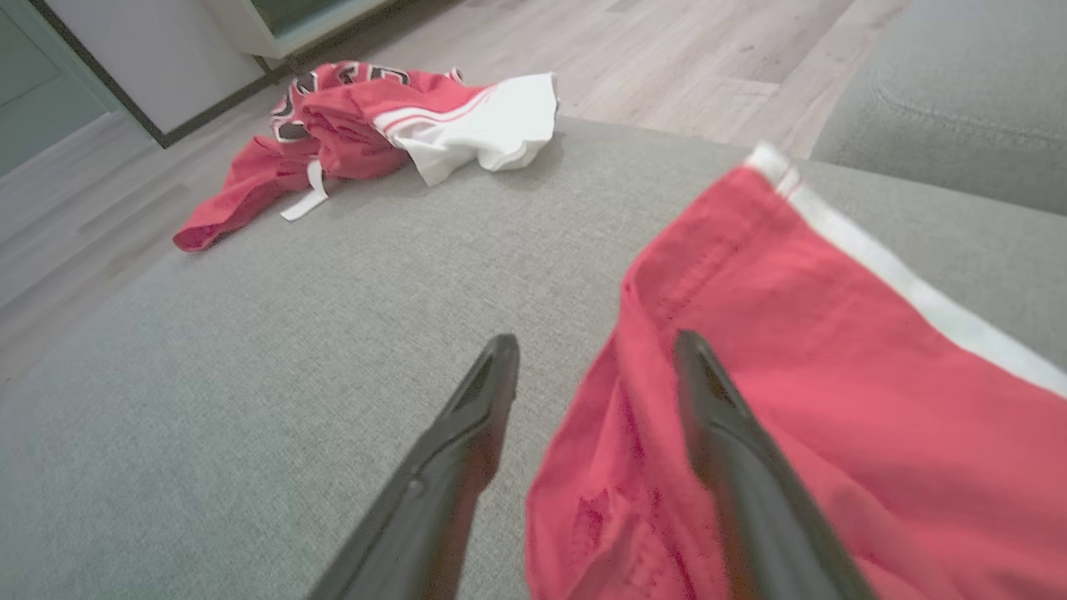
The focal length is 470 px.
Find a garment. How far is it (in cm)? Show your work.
Pixel: (365, 118)
Opposite edges: (339, 62), (368, 177)
Size in the image = sqrt((368 - 339)**2 + (177 - 62)**2) = 119 px
True size ~ 8.5 cm
Depth = focal length * true size / size in the image = 470 * 8.5 / 119 = 33.6 cm
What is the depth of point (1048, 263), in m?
0.20
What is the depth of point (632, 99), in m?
1.12
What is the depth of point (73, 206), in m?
1.52
